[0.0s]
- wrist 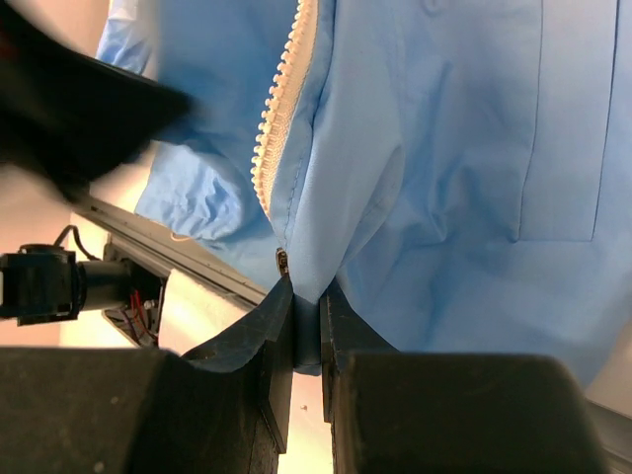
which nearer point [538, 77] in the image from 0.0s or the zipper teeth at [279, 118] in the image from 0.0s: The zipper teeth at [279, 118] in the image from 0.0s.
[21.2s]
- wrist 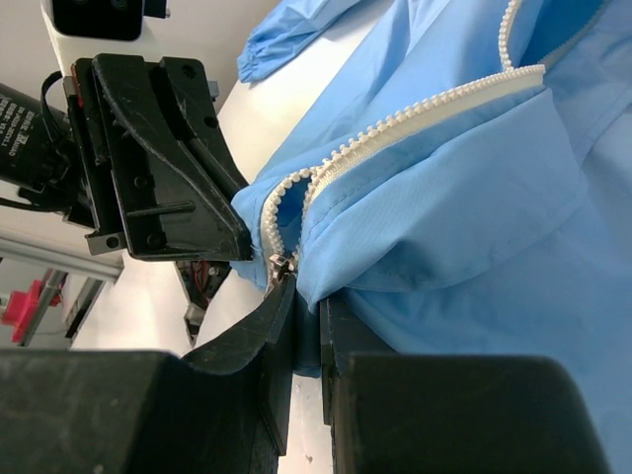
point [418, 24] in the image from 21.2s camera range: 0.34 meters.
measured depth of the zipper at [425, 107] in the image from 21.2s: 0.13 meters.
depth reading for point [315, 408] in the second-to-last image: 0.28 meters.
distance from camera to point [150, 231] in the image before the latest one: 0.49 meters.
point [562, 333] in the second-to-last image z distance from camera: 0.18 meters.
